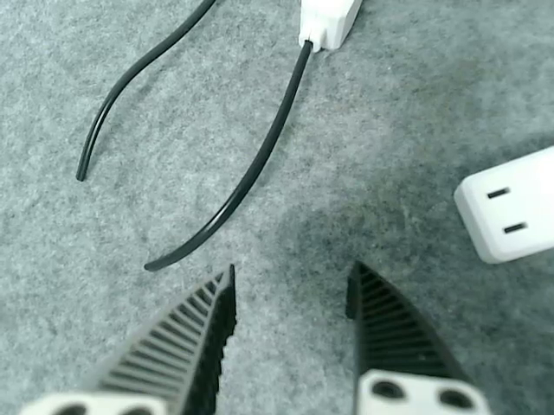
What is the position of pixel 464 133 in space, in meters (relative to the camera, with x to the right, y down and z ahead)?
(0.073, -0.029, 0.151)

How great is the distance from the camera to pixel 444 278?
0.14 meters

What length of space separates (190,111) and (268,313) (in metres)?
0.10

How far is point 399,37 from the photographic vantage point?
0.545ft

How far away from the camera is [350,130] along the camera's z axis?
16.4 centimetres

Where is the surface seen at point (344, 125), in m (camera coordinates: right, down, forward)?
(0.029, -0.035, 0.165)

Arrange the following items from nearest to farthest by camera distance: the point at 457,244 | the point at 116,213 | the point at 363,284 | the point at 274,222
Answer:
the point at 363,284 < the point at 457,244 < the point at 274,222 < the point at 116,213

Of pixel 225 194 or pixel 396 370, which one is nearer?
pixel 396 370

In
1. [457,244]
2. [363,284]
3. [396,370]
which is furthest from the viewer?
[457,244]

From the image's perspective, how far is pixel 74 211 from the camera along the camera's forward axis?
193 mm

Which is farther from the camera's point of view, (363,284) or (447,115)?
(447,115)

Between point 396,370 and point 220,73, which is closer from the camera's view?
point 396,370

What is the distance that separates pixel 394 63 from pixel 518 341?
11.6 centimetres

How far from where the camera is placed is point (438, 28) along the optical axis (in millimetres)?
162

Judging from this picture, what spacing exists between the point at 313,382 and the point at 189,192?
9.6 cm

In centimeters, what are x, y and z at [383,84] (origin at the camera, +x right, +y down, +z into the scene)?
(4.6, -5.2, 16.4)

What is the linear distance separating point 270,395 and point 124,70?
0.17 meters

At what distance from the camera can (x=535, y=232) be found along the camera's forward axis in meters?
0.12

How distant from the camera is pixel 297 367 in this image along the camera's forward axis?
0.15 meters

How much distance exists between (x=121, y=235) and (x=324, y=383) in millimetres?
111

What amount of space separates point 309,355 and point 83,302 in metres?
0.11

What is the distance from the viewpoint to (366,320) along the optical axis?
0.09 m

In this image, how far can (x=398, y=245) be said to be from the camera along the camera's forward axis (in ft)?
0.49
